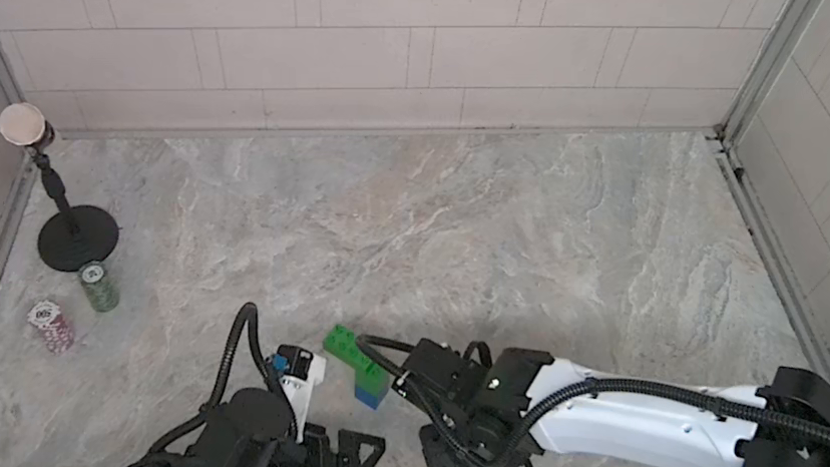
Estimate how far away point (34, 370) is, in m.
0.940
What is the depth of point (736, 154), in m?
1.237
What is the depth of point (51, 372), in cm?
93.8
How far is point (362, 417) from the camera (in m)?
0.900
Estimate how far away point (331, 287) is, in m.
1.023
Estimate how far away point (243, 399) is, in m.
0.644
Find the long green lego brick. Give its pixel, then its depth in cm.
(339, 338), 87.1 cm
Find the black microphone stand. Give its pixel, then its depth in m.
(82, 239), 1.060 m
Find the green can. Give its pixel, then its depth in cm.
(103, 291), 96.4 cm
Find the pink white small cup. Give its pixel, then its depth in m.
(56, 332), 0.924 m
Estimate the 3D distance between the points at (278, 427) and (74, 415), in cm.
38.9
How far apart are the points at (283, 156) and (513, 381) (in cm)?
64.6
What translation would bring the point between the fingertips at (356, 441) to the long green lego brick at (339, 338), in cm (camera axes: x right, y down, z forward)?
-2.0, -10.0, 6.6
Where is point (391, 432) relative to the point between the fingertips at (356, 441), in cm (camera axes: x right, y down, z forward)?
4.3, 2.0, 9.1
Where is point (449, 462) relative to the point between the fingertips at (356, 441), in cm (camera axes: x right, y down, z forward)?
9.6, 0.8, -4.2
